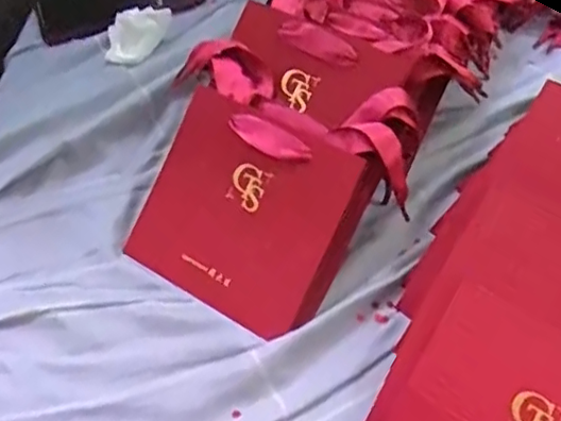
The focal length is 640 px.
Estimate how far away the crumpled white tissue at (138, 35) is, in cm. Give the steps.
Edge pixels: (107, 31), (167, 30)
Physical span ≈ 5.6 cm
Apparent span = √((167 − 107)² + (31 − 30)²) = 60 px
Distance from the camera = focal length × physical span ÷ apparent span = 640 × 5.6 ÷ 60 = 59.7 cm
